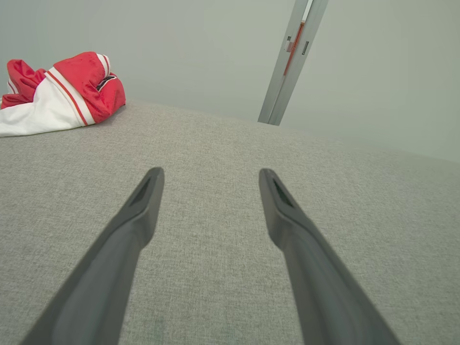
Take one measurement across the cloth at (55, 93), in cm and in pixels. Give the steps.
Real size ≈ 17.2 cm
Opposite edges: (2, 99), (122, 86)
Apparent size = √((122 - 2)² + (99 - 86)²) = 121 px
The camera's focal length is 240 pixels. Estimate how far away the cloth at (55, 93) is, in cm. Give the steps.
Distance = focal length · real size / apparent size = 240 · 17.2 / 121 = 34.1 cm
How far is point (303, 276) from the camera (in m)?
0.063
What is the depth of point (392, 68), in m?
0.652
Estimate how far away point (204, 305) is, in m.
0.169
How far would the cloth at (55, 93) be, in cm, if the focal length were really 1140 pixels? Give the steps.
Distance = focal length · real size / apparent size = 1140 · 17.2 / 121 = 162.0 cm
